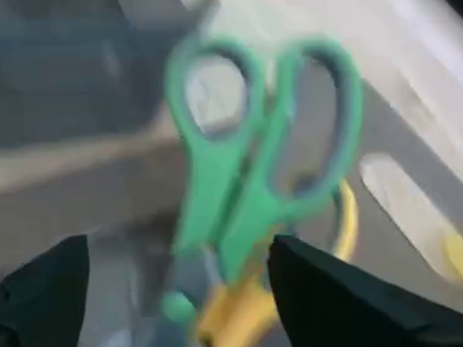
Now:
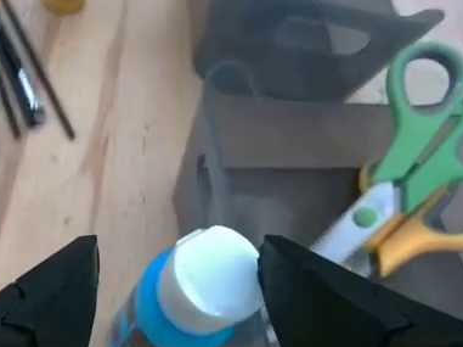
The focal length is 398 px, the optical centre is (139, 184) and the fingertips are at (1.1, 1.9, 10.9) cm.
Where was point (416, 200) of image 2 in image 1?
[236, 264]
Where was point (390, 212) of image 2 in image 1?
[213, 286]
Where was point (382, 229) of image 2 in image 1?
[209, 310]
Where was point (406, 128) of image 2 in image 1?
[201, 164]
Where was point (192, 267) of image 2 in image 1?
out of view
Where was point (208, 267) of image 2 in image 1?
out of view
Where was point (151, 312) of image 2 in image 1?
out of view
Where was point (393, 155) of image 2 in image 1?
[195, 207]
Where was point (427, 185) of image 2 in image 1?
[243, 241]
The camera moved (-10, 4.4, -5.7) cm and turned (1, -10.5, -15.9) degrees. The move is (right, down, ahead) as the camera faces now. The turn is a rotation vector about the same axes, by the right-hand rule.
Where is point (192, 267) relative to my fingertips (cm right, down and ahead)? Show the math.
Same point in image 1: out of view, so can't triangulate
Depth by eye ≈ 10.5 cm
Right of the camera = (x - centre x) · depth / focal length = (192 - 139) · 10.5 / 398 = 1.4 cm
Down from the camera = (y - centre y) · depth / focal length = (267 - 184) · 10.5 / 398 = 2.2 cm
Offset = (right, down, depth) - fingertips = (1.4, 2.2, 10.5) - (1.1, 1.9, 10.9) = (0.3, 0.3, -0.4) cm
Would closing now pinch that exact spot? yes
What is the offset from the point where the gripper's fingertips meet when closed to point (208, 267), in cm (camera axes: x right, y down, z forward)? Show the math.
Same point in image 1: out of view, so can't triangulate
Depth by eye ≈ 10.6 cm
Right of the camera = (x - centre x) · depth / focal length = (208 - 139) · 10.6 / 398 = 1.8 cm
Down from the camera = (y - centre y) · depth / focal length = (267 - 184) · 10.6 / 398 = 2.2 cm
Offset = (right, down, depth) - fingertips = (1.8, 2.2, 10.6) - (1.1, 1.9, 10.9) = (0.7, 0.3, -0.3) cm
Would closing now pinch that exact spot? yes
